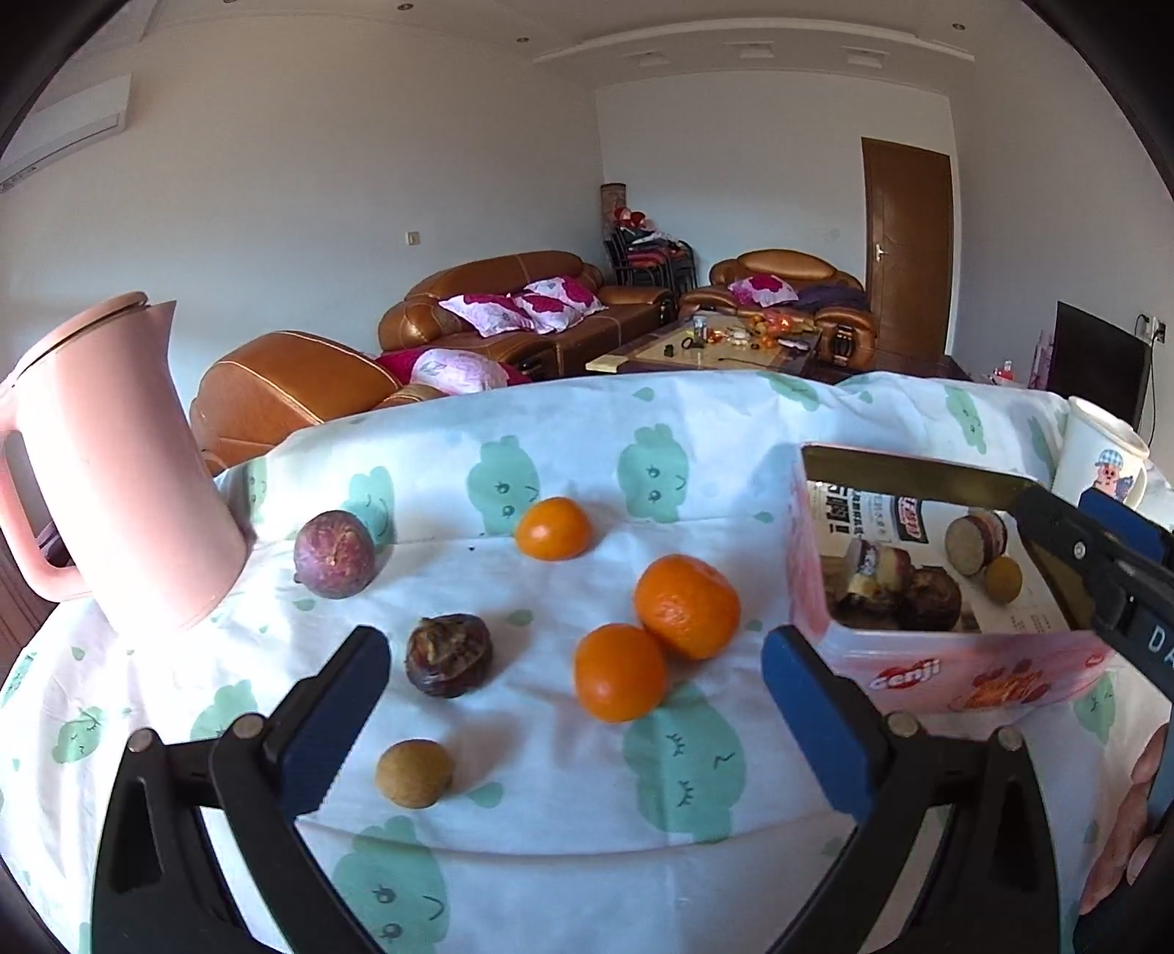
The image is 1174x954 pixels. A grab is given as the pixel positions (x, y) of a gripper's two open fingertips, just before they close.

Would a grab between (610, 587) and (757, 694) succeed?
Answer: Yes

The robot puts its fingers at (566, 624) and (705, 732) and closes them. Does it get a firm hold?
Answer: Yes

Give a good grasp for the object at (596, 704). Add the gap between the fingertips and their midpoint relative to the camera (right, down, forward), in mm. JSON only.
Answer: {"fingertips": [[605, 616], [707, 693]], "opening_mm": 60, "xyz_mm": [32, 62, 177]}

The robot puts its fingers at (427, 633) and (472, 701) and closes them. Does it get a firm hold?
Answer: Yes

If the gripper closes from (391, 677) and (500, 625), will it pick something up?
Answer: Yes

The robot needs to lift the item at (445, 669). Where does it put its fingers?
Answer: [[383, 681], [519, 639]]

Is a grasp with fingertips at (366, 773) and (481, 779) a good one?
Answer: Yes

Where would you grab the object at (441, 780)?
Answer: [[372, 819], [470, 739]]

